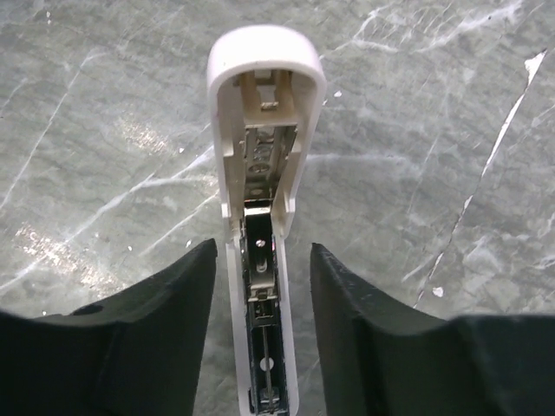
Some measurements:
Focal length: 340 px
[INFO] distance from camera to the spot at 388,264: 8 in
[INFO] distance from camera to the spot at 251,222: 5 in
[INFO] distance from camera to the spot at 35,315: 6 in
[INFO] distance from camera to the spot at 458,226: 8 in
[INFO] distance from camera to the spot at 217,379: 7 in
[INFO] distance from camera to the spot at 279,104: 3 in
